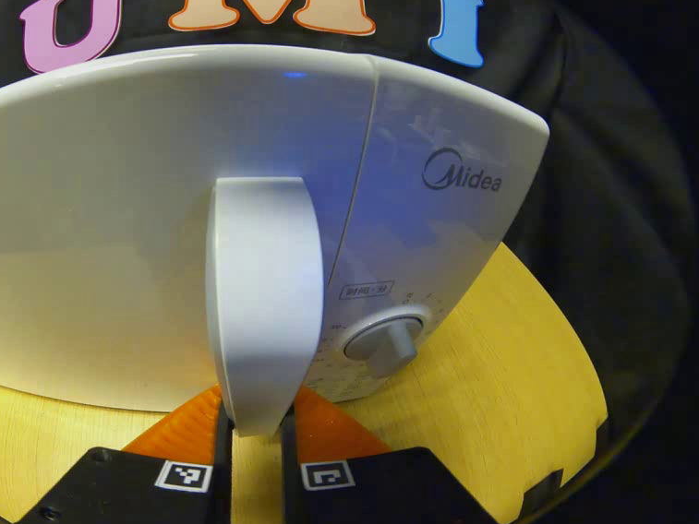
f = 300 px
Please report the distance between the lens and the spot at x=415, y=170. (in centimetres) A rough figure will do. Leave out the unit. 7
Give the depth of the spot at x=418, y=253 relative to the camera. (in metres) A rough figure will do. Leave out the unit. 0.09
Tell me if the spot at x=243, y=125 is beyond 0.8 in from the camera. Yes.
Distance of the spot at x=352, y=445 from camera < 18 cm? Yes.
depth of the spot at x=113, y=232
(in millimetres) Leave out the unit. 56
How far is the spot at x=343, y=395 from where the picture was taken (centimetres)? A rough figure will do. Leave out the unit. 19
